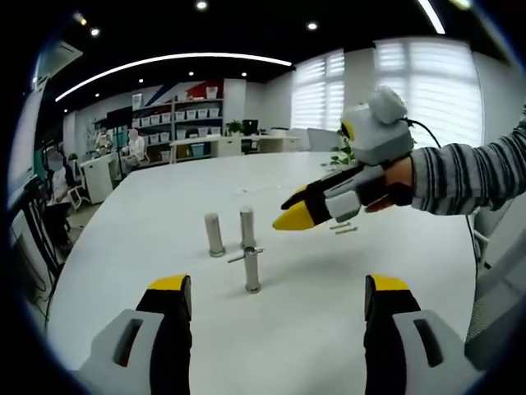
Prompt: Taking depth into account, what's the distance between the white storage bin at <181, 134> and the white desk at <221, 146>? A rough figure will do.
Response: roughly 248 cm

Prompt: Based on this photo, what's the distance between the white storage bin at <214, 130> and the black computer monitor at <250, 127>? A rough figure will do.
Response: roughly 168 cm

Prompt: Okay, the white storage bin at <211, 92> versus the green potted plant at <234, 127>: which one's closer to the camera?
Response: the green potted plant

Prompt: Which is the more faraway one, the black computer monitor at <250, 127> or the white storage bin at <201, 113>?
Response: the white storage bin

